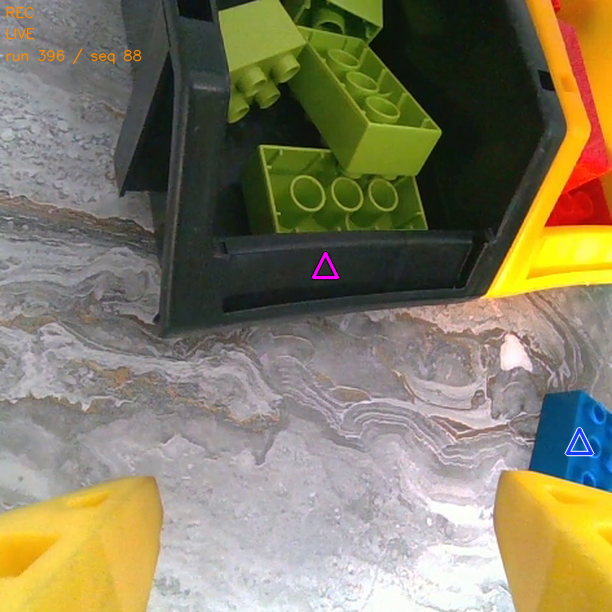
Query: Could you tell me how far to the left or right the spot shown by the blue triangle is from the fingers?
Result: right by 108 millimeters
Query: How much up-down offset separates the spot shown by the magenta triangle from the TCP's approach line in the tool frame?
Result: up by 23 millimeters
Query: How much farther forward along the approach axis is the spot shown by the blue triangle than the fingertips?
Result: 102 millimeters
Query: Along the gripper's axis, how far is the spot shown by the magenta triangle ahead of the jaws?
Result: 63 millimeters
